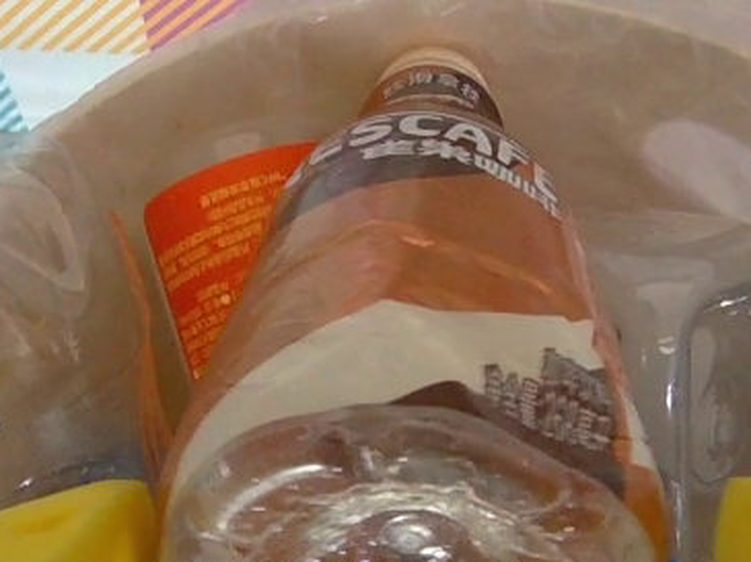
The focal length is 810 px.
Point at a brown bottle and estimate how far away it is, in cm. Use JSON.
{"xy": [414, 503], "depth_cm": 8.2}
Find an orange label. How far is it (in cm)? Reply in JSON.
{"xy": [204, 223], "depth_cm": 17.9}
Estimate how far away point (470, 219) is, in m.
0.110
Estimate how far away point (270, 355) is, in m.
0.088
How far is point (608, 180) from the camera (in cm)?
26.2
